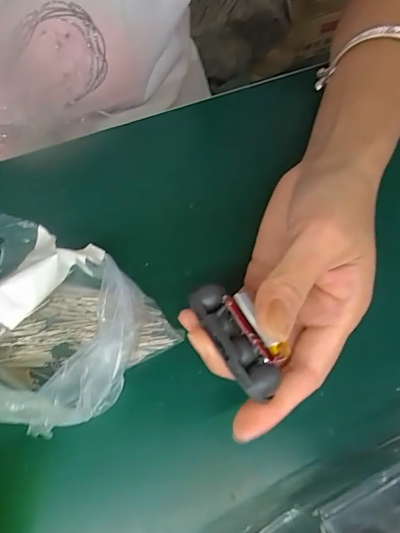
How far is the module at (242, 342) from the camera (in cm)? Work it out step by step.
Endpoints: (204, 285), (274, 394)
True span ≈ 6.1 cm
Apparent span = √((274 - 204)² + (394 - 285)²) = 130 px
Focal length ≈ 420 px
Distance = focal length · true span / apparent span = 420 · 6.1 / 130 = 19.7 cm
